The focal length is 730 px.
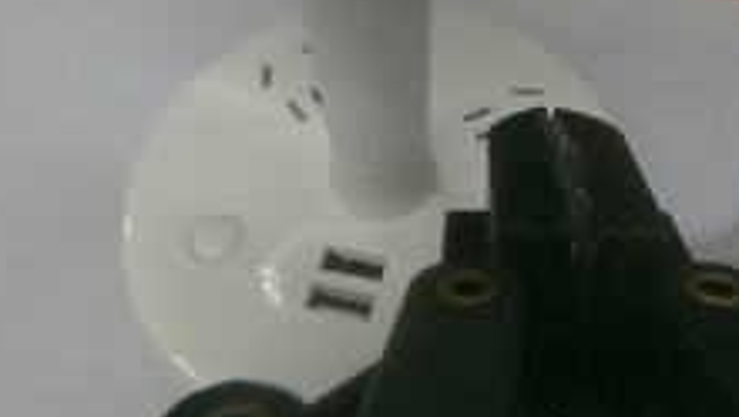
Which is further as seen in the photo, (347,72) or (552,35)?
(552,35)

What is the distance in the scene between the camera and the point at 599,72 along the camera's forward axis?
221 millimetres

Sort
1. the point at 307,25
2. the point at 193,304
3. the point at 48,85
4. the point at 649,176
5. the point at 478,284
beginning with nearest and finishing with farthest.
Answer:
the point at 478,284 < the point at 307,25 < the point at 193,304 < the point at 649,176 < the point at 48,85

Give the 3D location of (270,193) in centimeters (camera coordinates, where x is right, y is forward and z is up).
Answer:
(-2.2, 17.0, 0.4)

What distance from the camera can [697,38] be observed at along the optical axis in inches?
8.89

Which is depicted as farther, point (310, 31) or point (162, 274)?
point (162, 274)

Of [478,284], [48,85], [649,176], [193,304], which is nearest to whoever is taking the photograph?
[478,284]

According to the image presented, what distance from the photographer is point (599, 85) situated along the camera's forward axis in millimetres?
219

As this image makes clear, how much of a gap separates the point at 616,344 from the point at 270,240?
0.10m

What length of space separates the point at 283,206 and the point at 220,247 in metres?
0.02

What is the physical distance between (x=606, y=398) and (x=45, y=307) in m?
0.15

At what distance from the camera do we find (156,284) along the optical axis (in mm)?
161

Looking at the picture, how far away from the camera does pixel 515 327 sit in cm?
6.7

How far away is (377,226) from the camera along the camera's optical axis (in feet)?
0.54

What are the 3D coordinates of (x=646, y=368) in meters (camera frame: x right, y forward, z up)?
(0.029, 0.076, -0.017)

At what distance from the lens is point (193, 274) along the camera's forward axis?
0.531 feet

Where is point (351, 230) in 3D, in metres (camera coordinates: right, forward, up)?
(-0.003, 0.164, -0.005)

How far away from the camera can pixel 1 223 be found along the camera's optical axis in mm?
207

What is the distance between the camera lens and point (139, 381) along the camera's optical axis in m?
0.18

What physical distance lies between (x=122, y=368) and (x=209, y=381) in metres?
0.04

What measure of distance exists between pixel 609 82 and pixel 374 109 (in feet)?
0.37

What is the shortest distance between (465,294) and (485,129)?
0.11 metres

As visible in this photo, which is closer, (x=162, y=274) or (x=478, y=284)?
(x=478, y=284)
